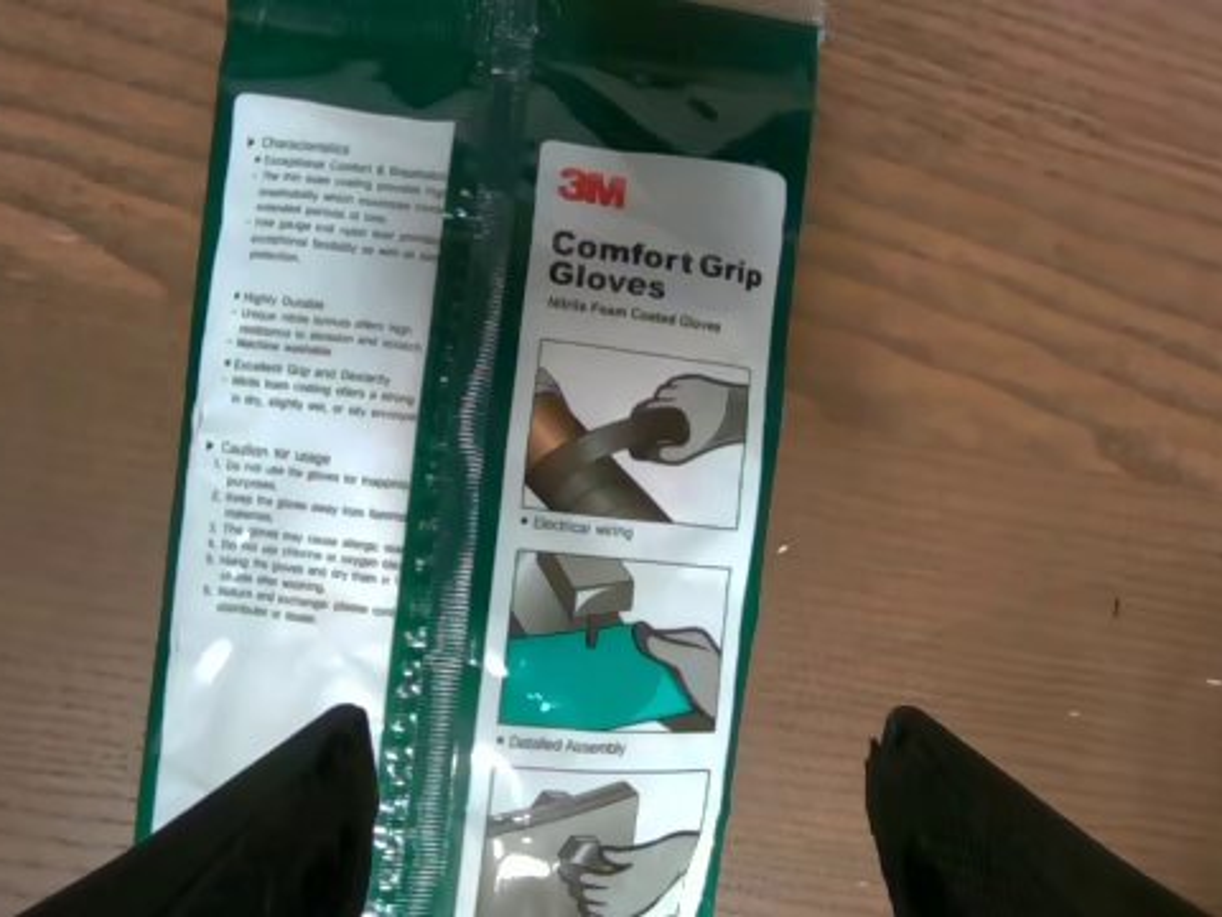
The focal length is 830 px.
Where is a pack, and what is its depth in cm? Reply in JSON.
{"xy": [505, 205], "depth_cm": 18.7}
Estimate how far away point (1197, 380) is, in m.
0.231
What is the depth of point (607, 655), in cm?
18.7
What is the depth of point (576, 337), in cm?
18.9
